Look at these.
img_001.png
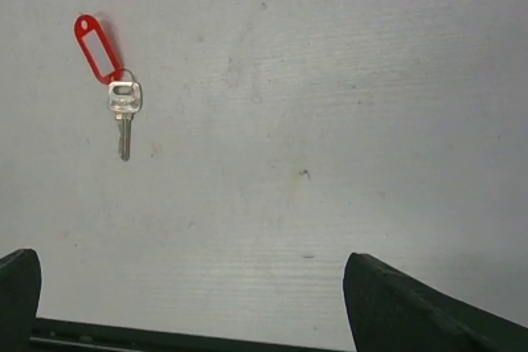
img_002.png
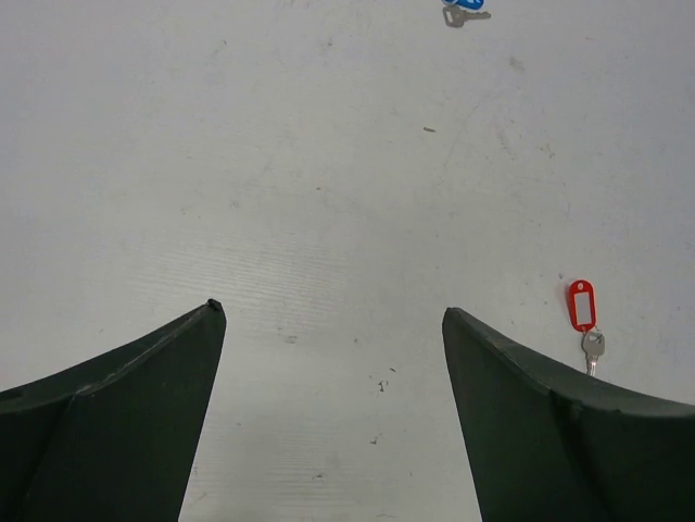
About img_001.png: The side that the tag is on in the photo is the left.
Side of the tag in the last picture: right.
